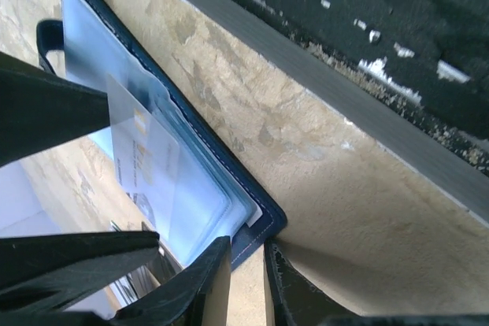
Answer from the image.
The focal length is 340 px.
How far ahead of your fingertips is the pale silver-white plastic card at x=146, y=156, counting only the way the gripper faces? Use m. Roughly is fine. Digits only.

0.04

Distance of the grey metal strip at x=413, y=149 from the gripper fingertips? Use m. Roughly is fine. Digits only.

0.09

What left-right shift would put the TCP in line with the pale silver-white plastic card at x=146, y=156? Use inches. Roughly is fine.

left by 2

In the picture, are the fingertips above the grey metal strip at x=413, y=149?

no

